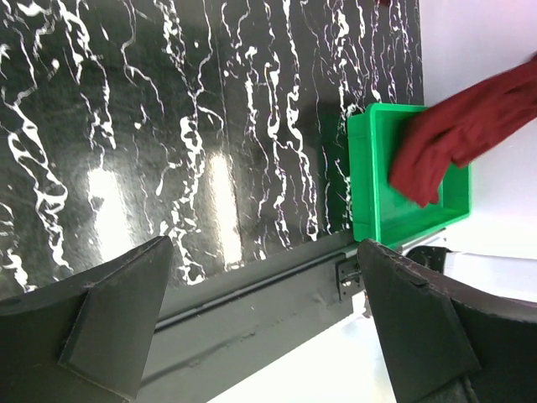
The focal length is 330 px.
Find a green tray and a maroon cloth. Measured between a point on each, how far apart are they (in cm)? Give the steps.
Green tray: pixel (387, 217), depth ≈ 64.4 cm
Maroon cloth: pixel (456, 130), depth ≈ 56.9 cm
Difference across the image ≈ 18.3 cm
Depth difference = 64.4 - 56.9 = 7.5 cm
Straight-line distance = √(difference across the image² + depth difference²) = √(18.3² + 7.5²) = 19.8 cm
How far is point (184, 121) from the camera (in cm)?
39.0
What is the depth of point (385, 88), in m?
0.63
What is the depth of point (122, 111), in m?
0.35
